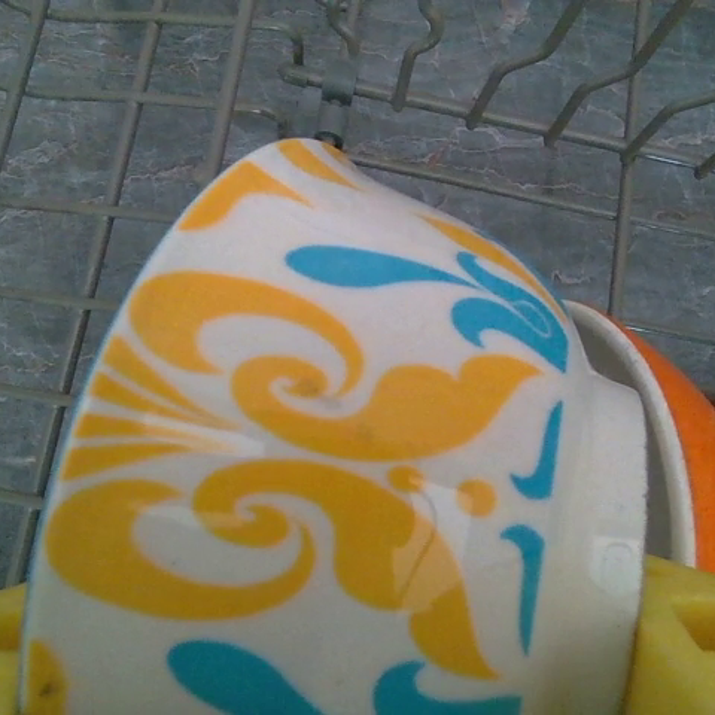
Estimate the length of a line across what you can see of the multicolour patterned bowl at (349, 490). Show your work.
Real span: about 6.7 cm
Opposite edges: (72, 427), (644, 427)
Apparent span = 644 - 72 = 572 px
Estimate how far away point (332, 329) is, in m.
0.06
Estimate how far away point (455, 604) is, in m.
0.06
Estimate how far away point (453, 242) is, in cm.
7.8
